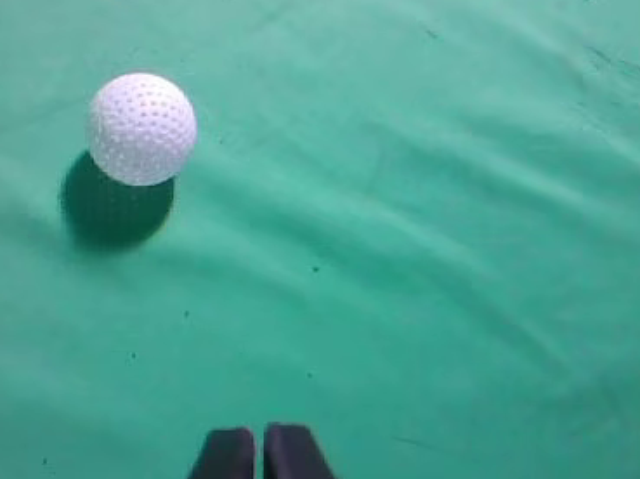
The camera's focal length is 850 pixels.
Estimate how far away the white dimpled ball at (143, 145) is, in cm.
29.1
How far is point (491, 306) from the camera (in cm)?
33.5
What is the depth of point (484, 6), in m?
0.39
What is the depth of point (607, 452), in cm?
32.2
